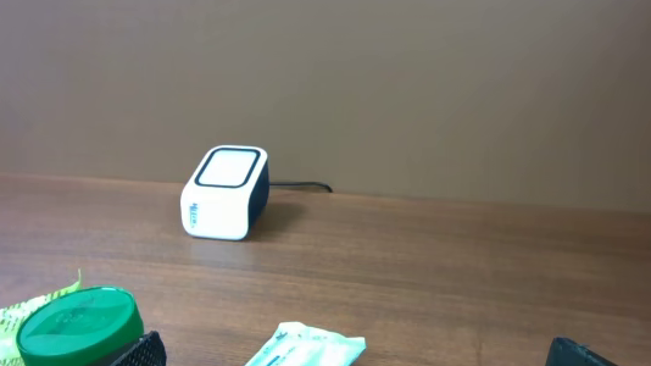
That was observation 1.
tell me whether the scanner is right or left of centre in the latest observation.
Left.
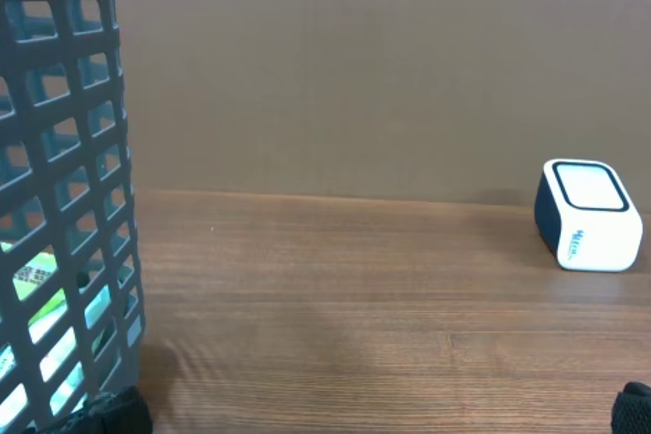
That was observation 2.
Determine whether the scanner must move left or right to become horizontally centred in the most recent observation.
Left.
